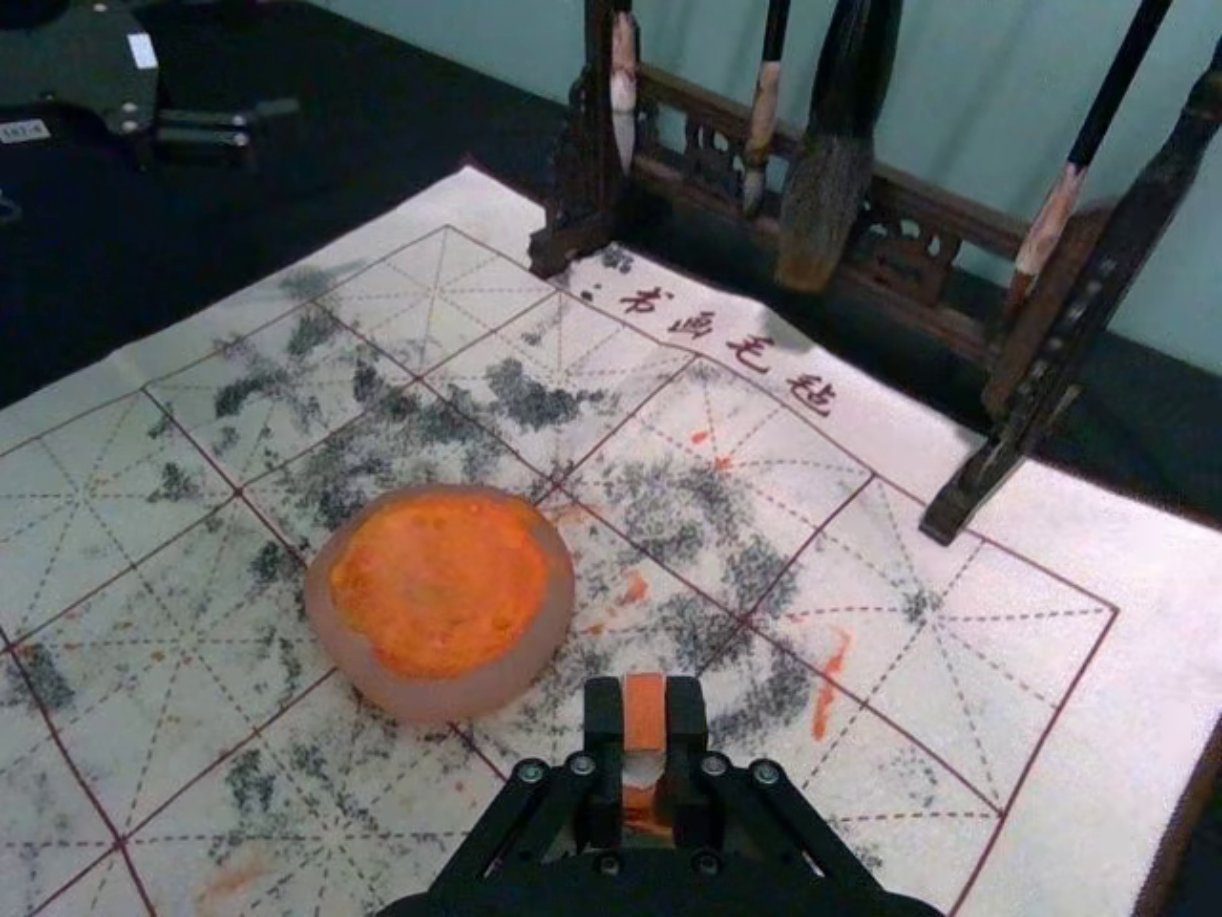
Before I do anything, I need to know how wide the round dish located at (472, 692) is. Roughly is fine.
0.09 meters
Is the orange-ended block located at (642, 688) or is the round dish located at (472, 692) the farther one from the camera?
The round dish
